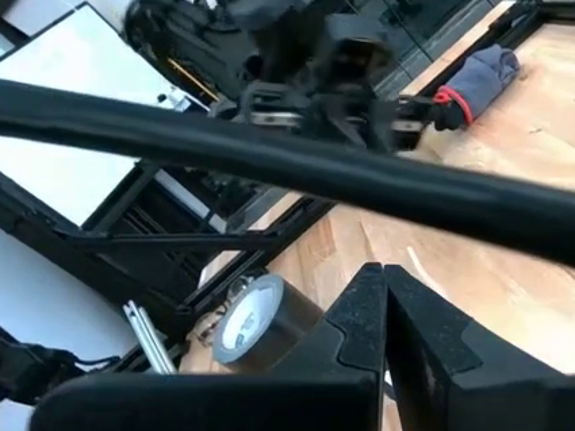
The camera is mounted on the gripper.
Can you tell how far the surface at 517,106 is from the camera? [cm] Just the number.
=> 47.4
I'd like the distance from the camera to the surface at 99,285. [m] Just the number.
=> 0.701
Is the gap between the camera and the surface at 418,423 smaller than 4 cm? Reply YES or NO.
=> NO
